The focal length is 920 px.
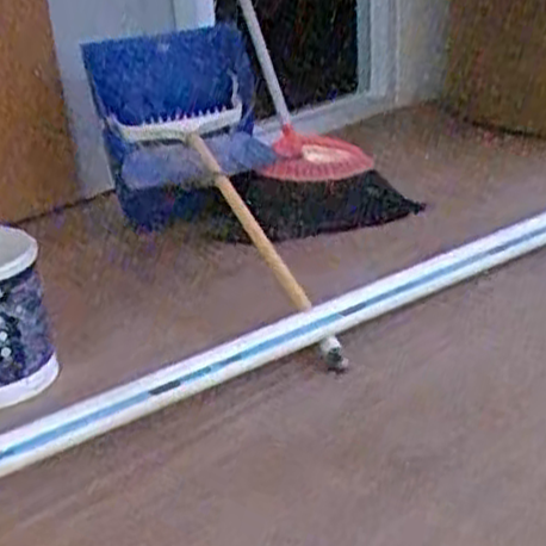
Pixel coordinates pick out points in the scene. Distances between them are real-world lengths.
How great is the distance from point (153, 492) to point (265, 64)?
75.5 cm

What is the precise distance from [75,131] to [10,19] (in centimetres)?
21.6

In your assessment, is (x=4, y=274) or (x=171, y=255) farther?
(x=171, y=255)

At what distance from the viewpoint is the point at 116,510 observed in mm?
1060

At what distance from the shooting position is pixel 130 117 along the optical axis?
5.188ft

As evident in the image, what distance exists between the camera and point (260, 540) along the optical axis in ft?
3.342

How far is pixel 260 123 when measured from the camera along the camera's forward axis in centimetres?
158.8

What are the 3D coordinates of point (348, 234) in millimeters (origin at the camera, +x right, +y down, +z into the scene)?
(134, -67, 1663)

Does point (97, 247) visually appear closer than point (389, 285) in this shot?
No

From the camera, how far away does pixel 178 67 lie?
5.307 feet

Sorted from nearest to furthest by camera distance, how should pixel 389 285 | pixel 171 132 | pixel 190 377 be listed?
pixel 190 377, pixel 389 285, pixel 171 132

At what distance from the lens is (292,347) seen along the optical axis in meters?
1.195

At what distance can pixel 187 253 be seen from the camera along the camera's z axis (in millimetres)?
1556

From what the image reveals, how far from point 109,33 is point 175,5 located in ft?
0.409

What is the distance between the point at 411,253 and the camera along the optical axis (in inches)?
62.40

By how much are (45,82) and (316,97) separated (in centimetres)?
94.3

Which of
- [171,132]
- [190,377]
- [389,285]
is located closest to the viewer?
[190,377]

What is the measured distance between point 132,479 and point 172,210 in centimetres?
56.5

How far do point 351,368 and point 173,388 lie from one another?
0.250 metres

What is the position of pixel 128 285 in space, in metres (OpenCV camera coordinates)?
(-0.252, 0.023, 1.615)

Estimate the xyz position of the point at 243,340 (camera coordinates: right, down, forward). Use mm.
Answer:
(-37, 85, 1156)

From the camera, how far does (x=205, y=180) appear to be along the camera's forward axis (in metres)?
1.519

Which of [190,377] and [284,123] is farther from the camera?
[284,123]
